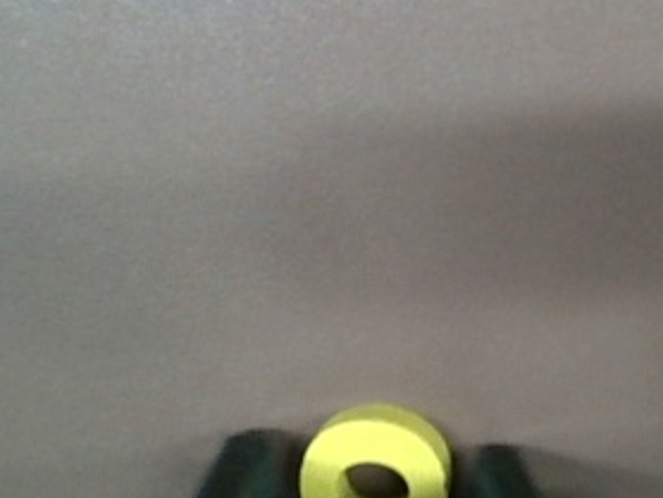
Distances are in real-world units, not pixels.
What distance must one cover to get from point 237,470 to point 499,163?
0.064 meters

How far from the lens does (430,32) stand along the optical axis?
143 mm

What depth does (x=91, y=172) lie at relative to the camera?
160 mm

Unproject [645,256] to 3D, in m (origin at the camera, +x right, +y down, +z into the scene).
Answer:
(0.050, 0.001, 0.143)

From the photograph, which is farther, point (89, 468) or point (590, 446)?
point (89, 468)

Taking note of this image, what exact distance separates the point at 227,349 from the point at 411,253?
0.036 meters

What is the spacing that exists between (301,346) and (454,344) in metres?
0.026

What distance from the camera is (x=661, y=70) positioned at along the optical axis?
136 mm

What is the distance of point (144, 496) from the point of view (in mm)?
171

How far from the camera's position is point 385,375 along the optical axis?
0.514 feet

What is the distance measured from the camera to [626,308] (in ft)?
0.478

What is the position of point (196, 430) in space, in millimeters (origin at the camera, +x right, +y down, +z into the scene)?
(-23, 31, 166)

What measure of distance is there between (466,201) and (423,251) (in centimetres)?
1.1

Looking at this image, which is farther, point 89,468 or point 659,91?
point 89,468

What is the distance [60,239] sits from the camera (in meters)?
0.164

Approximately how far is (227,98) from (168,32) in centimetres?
1.5

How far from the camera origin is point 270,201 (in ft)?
0.507

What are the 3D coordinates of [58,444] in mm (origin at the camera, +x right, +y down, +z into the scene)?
(-47, 34, 173)

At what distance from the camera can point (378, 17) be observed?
0.144m

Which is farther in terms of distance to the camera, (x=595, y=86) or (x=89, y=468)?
(x=89, y=468)

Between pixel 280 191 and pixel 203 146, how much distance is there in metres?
0.015
